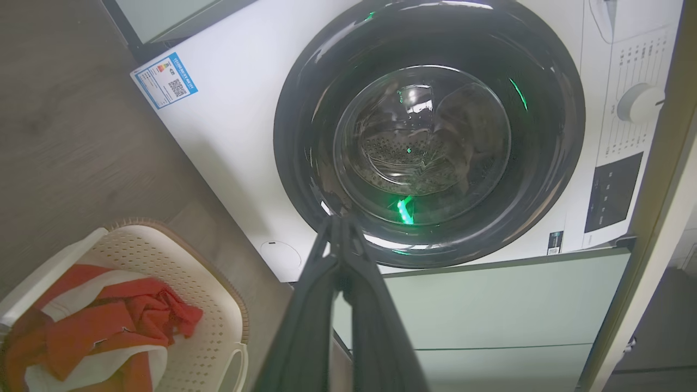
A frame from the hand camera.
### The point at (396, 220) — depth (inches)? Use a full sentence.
The camera is separated from the point at (396, 220) by 21 inches.

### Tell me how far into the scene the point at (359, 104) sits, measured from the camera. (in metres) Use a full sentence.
The distance between the lens and the point at (359, 104) is 0.43 metres.

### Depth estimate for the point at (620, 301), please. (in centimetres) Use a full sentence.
The z-distance from the camera to the point at (620, 301) is 60 centimetres.

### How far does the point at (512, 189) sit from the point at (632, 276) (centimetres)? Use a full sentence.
The straight-line distance between the point at (632, 276) and the point at (512, 189) is 39 centimetres.

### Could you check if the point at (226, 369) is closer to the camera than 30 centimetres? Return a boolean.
false

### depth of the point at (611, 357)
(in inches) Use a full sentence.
Relative to the camera, the point at (611, 357) sits at a depth of 27 inches.

